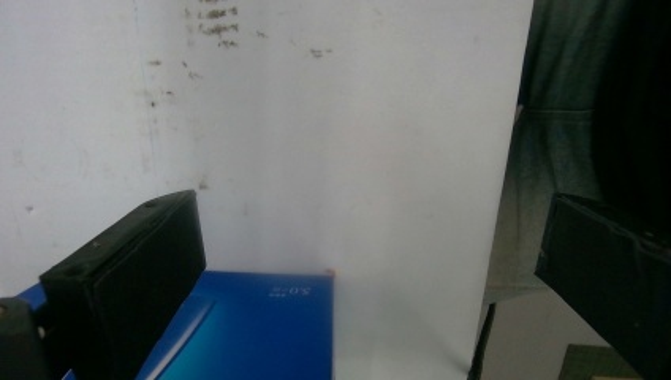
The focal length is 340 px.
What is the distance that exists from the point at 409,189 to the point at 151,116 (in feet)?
0.730

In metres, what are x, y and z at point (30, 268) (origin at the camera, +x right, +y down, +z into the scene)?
(-0.280, 0.071, 0.313)

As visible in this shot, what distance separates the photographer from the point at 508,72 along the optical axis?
0.897 ft

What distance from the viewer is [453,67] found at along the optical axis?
0.272 m

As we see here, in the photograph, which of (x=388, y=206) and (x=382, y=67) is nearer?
(x=382, y=67)

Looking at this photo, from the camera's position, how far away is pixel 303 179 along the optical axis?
294 mm

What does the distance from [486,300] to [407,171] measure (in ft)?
0.950

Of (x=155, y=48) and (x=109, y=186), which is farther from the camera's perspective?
(x=109, y=186)

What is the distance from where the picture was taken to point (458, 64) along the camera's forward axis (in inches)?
10.68

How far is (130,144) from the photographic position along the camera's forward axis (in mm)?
284

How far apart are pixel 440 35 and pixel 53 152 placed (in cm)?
33.1

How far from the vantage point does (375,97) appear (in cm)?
27.7

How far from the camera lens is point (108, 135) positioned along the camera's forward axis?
0.924ft

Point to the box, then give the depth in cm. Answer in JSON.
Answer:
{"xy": [252, 333], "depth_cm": 23.6}

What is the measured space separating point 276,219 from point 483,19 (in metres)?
0.232

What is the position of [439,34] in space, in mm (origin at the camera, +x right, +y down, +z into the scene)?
(80, -121, 265)

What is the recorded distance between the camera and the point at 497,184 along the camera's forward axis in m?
0.297

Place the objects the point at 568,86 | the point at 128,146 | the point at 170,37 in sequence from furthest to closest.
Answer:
the point at 568,86, the point at 128,146, the point at 170,37
